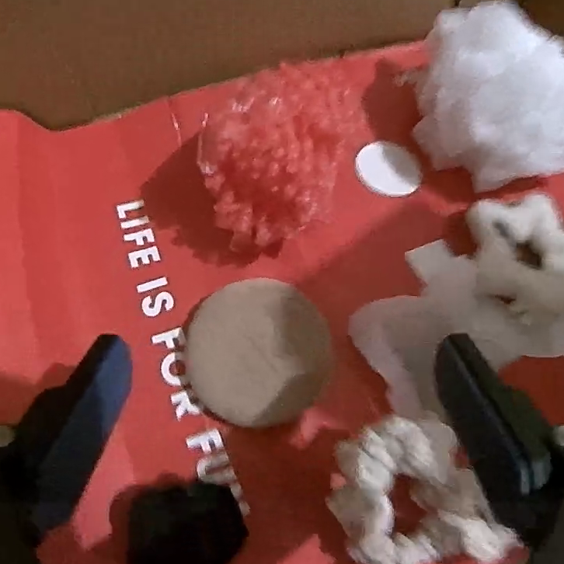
Check whether the round beige sponge puff at pixel 256,340 measures more than 10 centimetres from side to side. (yes/no)
no
How long would a straight line from the red puff at pixel 273,147 to the round beige sponge puff at pixel 256,340 be?
7.0 centimetres
camera to the red puff at pixel 273,147 distance pls
16.3 centimetres
What distance is the round beige sponge puff at pixel 256,340 from the camera at?
17.1 centimetres
